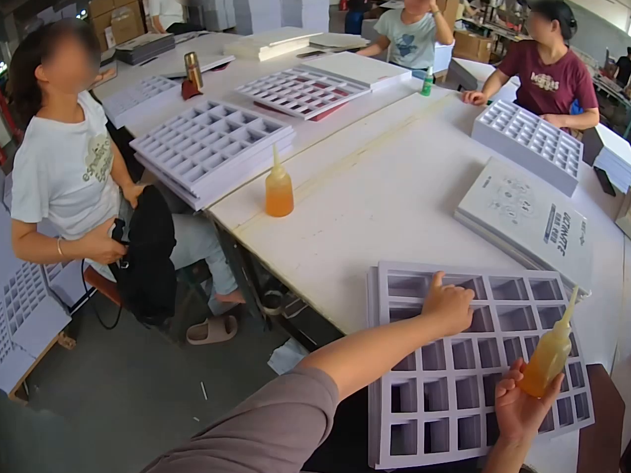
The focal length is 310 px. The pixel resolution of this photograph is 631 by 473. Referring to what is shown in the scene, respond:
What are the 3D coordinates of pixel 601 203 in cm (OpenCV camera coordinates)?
(104.4, -14.1, 73.6)

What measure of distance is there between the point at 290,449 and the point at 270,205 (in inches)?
21.09

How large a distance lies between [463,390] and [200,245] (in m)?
0.818

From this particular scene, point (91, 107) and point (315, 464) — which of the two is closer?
point (315, 464)

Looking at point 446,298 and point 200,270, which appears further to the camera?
point 200,270

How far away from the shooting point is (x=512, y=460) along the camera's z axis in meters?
0.272

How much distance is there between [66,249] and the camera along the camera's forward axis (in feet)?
1.656

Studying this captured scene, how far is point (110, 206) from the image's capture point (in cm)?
71.9

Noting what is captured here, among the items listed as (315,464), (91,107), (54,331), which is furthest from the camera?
(54,331)

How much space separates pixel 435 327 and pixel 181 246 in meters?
0.784

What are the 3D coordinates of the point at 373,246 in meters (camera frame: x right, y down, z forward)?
(0.121, 0.020, 0.634)

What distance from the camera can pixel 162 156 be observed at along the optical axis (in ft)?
2.507

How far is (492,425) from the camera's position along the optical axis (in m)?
0.332

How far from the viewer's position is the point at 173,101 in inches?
44.64

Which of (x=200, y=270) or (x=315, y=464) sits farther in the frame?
(x=200, y=270)

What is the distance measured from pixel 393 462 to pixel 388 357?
0.163m

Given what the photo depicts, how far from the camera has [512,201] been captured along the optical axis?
2.238ft

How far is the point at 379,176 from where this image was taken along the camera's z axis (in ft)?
2.592

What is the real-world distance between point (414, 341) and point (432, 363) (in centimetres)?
9.2

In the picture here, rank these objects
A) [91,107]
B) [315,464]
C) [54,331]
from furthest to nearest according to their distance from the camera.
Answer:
[54,331] > [91,107] > [315,464]

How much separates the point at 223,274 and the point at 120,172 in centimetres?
51.0

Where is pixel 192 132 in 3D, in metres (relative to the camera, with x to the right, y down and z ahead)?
(-0.375, -0.320, 0.841)

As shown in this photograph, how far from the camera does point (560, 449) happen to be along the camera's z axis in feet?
1.058
